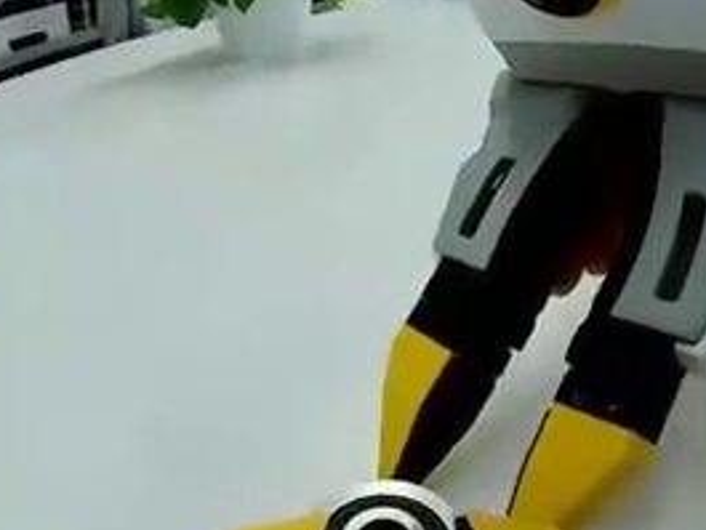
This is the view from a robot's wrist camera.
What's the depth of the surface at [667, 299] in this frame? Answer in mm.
110 mm
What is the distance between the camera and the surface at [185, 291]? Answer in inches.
10.0 in
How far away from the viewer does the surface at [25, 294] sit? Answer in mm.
258 mm
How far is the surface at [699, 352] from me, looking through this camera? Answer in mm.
102 mm
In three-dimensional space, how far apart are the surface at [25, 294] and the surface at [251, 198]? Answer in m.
0.148 m
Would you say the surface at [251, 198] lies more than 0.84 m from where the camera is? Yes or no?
no
